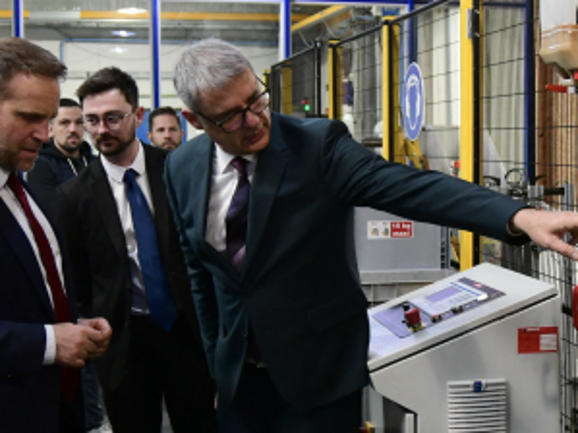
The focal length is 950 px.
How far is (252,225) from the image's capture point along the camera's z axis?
93.4 inches

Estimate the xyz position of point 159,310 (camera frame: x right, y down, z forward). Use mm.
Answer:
(-412, 301, 3112)

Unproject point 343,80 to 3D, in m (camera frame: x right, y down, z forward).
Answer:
(0.31, -0.78, 5.47)

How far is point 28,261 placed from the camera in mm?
2174

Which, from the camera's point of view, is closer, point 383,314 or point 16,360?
point 16,360

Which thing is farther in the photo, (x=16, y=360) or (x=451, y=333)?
(x=451, y=333)

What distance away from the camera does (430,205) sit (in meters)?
2.24

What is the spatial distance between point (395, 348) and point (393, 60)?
6.84ft

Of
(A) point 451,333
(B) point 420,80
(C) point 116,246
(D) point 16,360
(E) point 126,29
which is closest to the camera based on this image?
(D) point 16,360

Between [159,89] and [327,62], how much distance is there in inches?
116

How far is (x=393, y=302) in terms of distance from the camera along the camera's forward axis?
10.0 ft

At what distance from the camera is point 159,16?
8113mm

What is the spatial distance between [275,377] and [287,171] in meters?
0.52

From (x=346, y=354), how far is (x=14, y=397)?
797 millimetres

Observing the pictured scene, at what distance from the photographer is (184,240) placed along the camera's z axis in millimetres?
2710

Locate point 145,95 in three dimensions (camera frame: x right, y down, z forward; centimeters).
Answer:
(-118, -101, 808)

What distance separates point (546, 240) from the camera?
77.0 inches

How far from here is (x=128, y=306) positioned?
3.07 meters

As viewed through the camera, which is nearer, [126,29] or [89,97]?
[89,97]

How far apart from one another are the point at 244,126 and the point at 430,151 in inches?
96.0

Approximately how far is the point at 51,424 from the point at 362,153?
3.20ft

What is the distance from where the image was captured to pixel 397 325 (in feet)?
9.21

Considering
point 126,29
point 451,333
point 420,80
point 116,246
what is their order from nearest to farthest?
point 451,333, point 116,246, point 420,80, point 126,29
